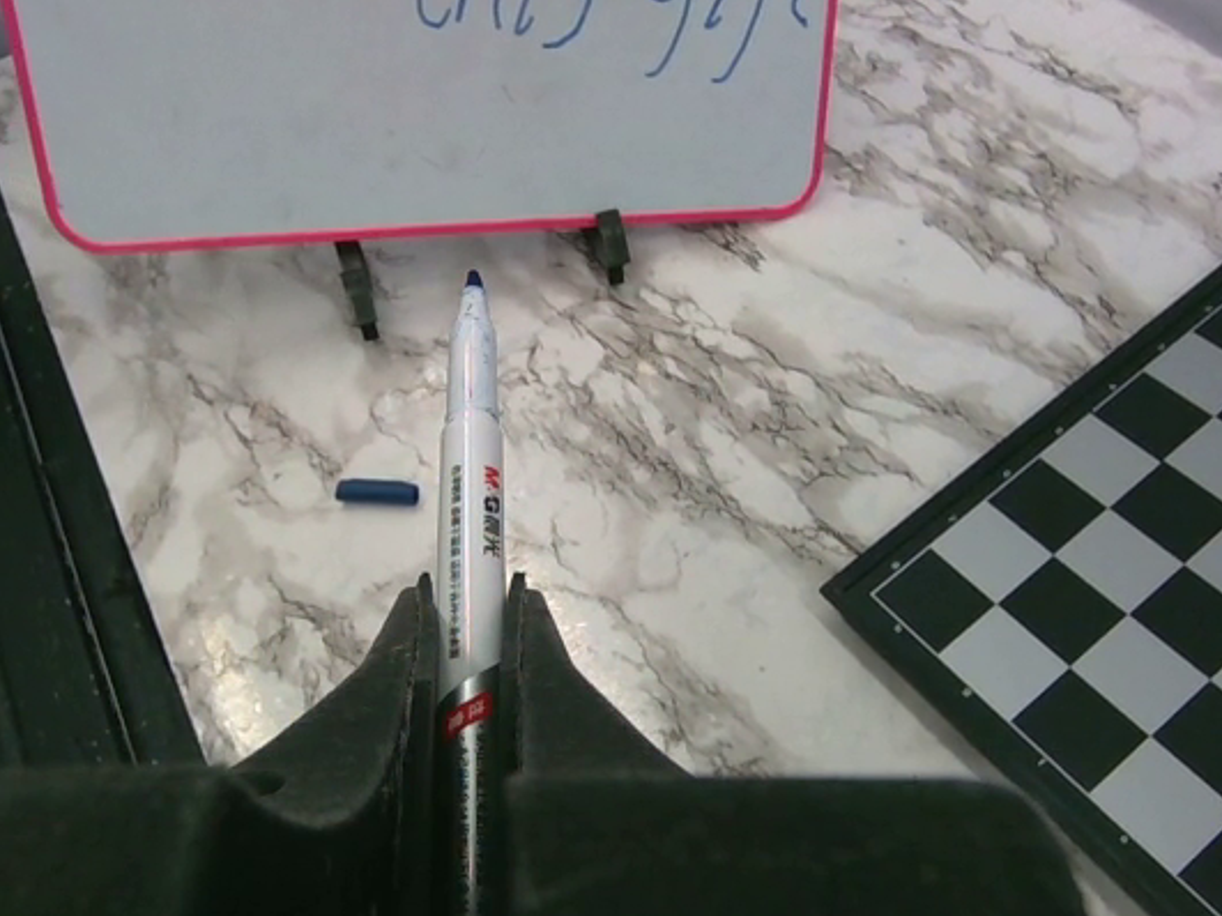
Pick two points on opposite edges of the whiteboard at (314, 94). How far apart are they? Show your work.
Physical span ≈ 41.2 cm
Edge pixels: (24, 94), (825, 94)
Apparent span = 825 - 24 = 801 px
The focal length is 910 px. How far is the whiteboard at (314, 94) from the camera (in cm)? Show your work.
Depth = focal length · physical span / apparent span = 910 · 41.2 / 801 = 46.8 cm
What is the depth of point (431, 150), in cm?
48.0
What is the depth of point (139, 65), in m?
0.426
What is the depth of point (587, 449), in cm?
46.6
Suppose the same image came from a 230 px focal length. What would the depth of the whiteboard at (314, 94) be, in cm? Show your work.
Depth = focal length · physical span / apparent span = 230 · 41.2 / 801 = 11.8 cm
